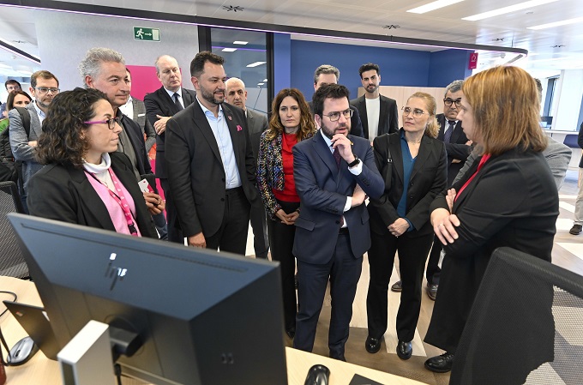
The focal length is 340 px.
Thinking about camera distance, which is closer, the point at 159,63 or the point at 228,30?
the point at 159,63

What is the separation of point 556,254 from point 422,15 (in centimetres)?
445

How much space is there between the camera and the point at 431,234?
2.04 meters

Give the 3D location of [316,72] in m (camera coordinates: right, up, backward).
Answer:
(0.23, 1.10, -3.14)

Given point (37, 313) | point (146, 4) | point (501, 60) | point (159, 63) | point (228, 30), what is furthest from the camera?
point (501, 60)

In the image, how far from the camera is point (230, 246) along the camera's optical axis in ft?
7.72

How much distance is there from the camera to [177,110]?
3.11 meters

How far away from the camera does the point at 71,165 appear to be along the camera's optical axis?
52.6 inches

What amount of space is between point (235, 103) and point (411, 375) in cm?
258

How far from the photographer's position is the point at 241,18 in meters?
6.18

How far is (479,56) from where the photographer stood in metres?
9.50

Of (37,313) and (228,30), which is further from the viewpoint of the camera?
(228,30)

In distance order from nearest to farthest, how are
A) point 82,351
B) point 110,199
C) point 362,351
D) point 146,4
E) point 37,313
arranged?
point 82,351 < point 37,313 < point 110,199 < point 362,351 < point 146,4

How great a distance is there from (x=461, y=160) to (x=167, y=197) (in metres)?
2.28

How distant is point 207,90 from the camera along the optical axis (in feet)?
6.82

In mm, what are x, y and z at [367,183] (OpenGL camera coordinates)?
(394, 45, -1776)

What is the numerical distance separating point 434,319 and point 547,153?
137cm

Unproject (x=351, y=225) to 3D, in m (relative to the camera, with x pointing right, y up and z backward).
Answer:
(0.33, -0.18, -1.84)

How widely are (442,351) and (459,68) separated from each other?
341 inches

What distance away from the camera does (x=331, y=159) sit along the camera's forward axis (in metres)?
1.82

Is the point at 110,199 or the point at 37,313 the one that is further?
the point at 110,199

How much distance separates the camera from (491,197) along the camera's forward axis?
1250mm

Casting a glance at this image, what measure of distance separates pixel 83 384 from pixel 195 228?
1.46 metres
